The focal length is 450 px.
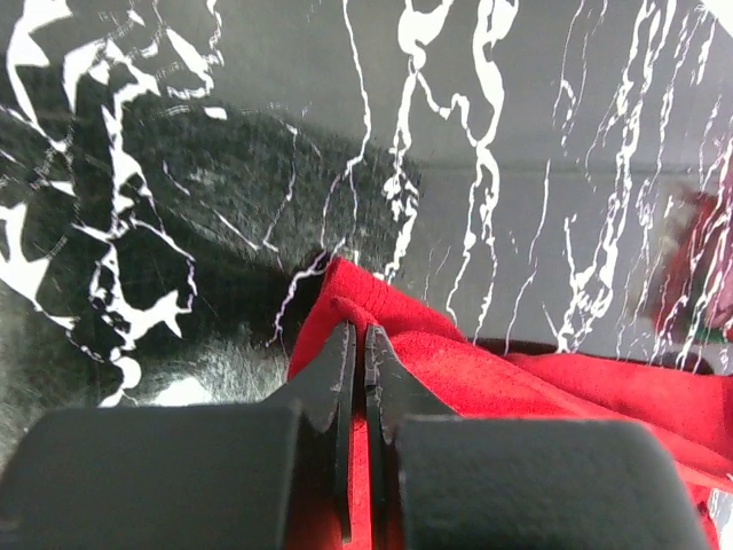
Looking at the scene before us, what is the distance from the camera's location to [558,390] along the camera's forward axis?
262mm

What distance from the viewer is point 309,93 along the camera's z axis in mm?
147

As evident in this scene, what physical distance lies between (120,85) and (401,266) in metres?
0.115

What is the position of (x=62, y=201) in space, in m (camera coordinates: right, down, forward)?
(-0.079, -0.020, 0.115)

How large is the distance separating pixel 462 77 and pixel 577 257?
138 millimetres

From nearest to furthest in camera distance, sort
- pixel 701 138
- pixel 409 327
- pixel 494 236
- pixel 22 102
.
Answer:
pixel 22 102 → pixel 409 327 → pixel 494 236 → pixel 701 138

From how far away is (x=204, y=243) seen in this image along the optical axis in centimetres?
13.8

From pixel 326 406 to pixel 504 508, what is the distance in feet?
0.162

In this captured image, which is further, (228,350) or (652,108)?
(652,108)

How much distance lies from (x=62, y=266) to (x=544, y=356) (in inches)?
9.57

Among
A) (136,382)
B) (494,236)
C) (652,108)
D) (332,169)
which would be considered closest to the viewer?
(136,382)

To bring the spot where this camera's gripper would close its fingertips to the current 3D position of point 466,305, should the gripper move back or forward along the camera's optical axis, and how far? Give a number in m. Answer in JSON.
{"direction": "forward", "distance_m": 0.067}

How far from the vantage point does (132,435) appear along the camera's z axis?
3.2 centimetres

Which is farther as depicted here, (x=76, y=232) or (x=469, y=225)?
(x=469, y=225)

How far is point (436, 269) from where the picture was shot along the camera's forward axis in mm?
199

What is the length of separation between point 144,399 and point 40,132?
8.0 centimetres

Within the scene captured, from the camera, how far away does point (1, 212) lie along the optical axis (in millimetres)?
108

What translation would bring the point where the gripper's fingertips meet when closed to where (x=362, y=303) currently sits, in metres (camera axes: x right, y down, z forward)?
(0.000, -0.010, 0.020)

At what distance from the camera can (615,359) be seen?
0.327 metres

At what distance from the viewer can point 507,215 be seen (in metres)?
0.220

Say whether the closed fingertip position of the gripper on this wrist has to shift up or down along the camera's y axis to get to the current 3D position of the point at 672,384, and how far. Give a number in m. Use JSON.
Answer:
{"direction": "down", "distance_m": 0.074}

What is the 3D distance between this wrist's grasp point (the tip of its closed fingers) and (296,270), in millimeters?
34

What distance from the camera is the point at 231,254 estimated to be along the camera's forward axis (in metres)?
0.144

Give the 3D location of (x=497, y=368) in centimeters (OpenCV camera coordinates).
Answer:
(6.3, 4.4, 21.9)

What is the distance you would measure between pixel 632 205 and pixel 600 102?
0.082 metres

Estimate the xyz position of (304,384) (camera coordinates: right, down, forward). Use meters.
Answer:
(-0.013, 0.022, 0.092)

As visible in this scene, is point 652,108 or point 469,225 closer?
point 469,225
